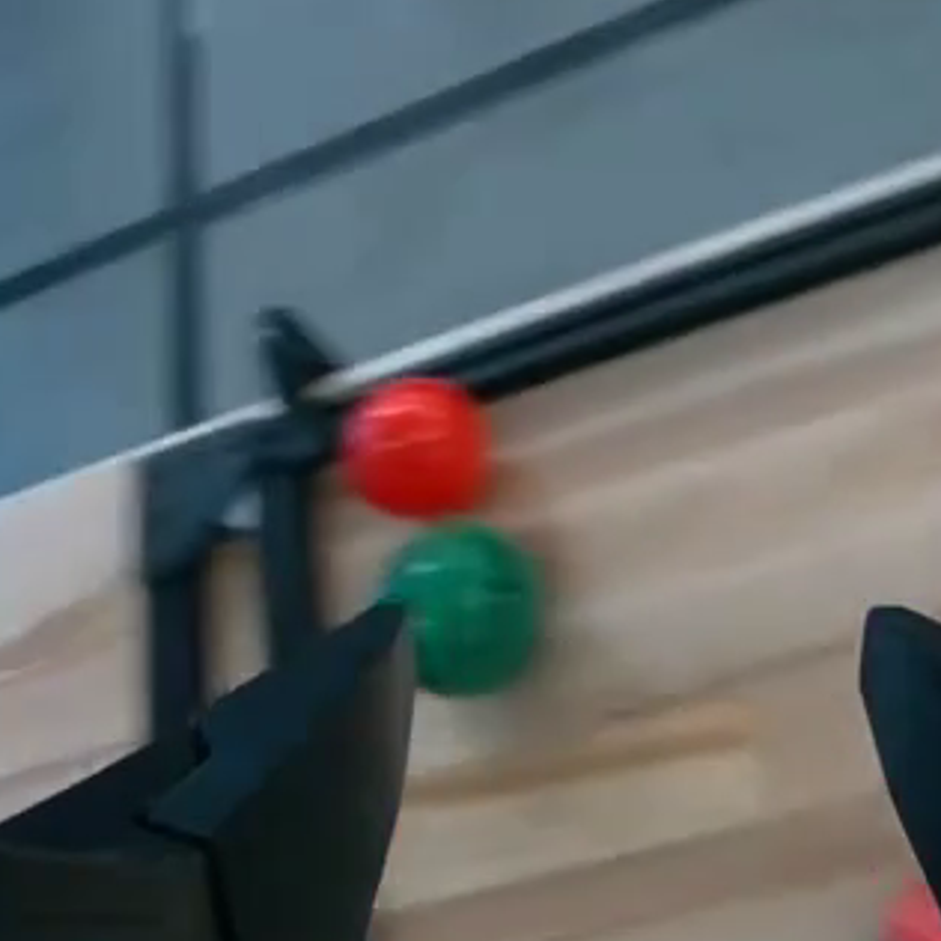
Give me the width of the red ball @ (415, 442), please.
Roughly 5.5 cm
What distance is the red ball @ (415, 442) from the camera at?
Roughly 36.4 cm
